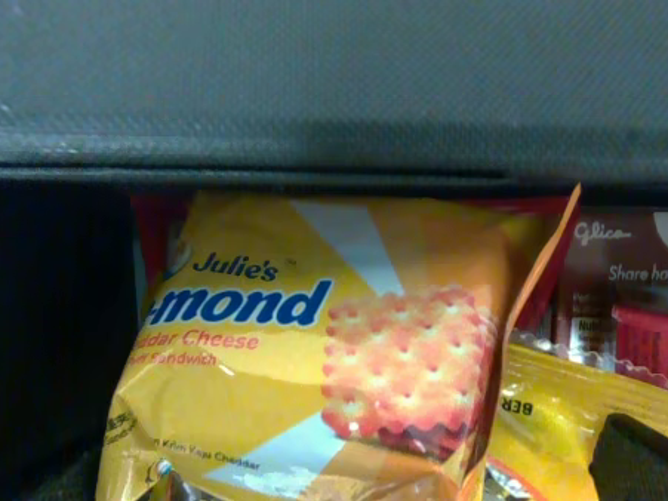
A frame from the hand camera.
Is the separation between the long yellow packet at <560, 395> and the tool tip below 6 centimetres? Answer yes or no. yes
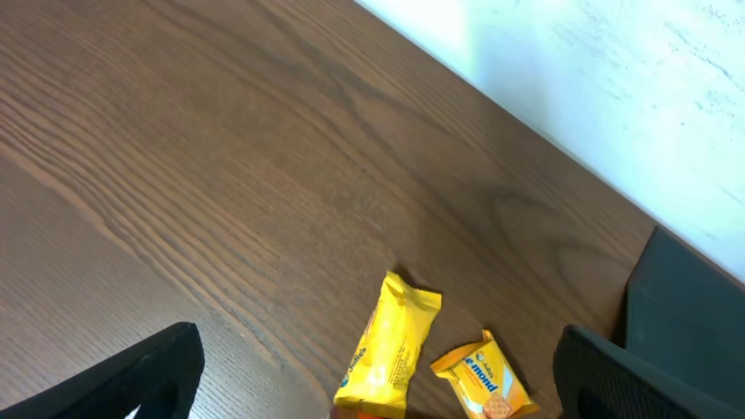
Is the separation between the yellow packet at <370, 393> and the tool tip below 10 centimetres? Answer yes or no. no
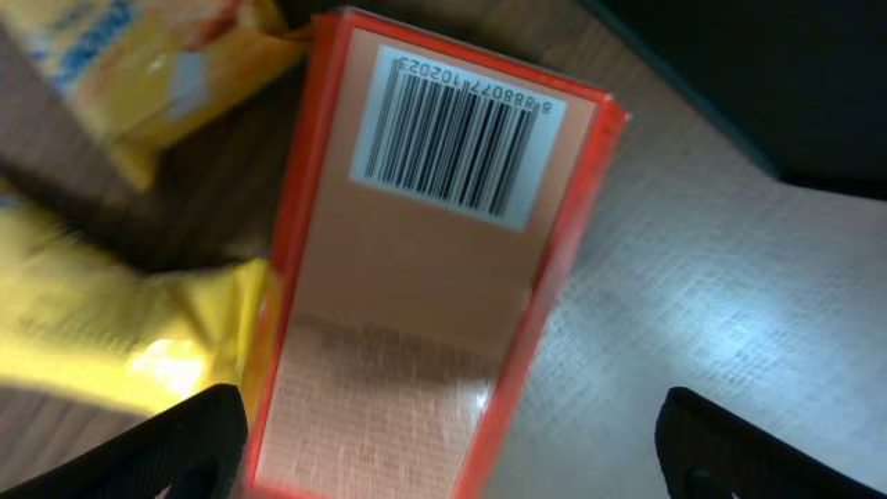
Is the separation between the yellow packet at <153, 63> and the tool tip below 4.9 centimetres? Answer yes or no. no
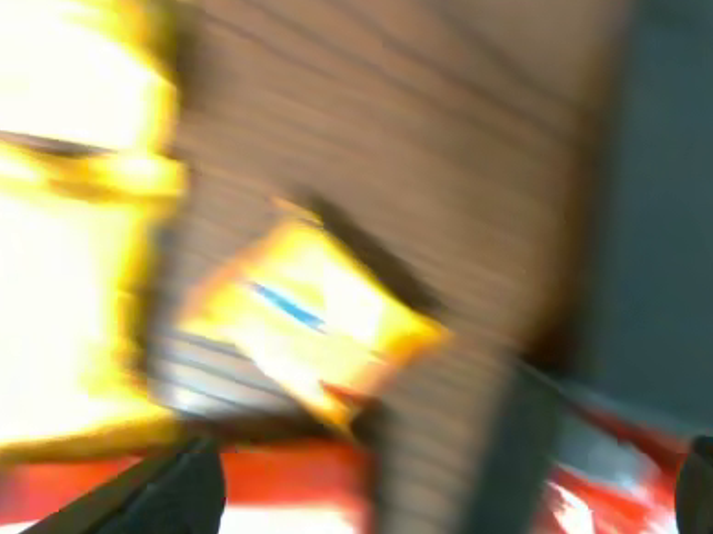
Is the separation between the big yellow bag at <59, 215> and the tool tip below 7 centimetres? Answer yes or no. no
